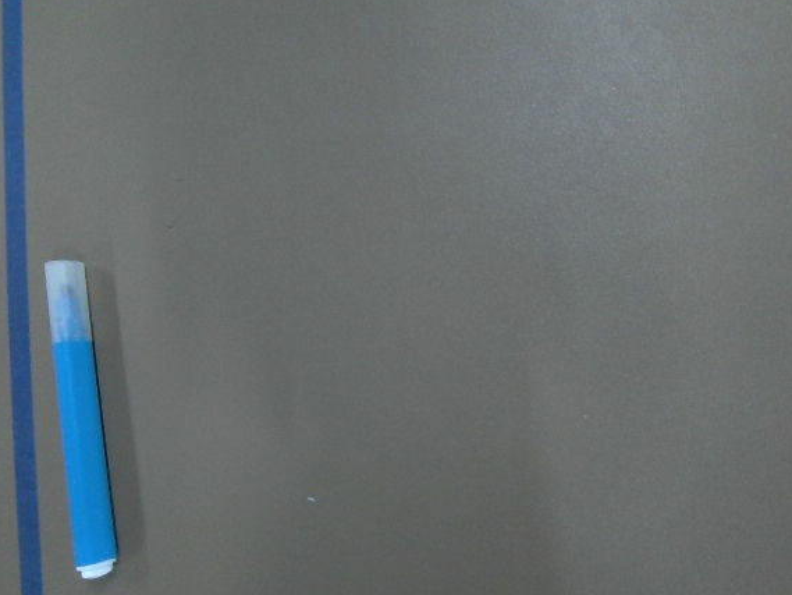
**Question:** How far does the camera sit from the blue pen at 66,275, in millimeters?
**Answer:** Approximately 274 mm.

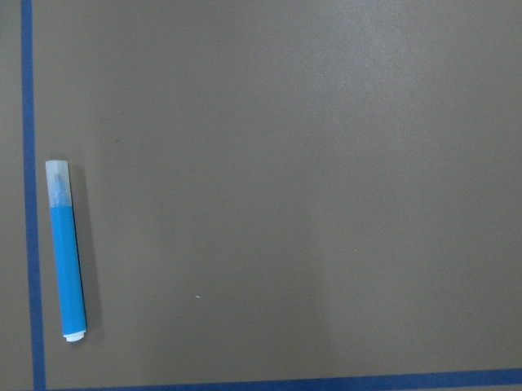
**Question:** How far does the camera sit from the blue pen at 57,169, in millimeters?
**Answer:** Approximately 282 mm.

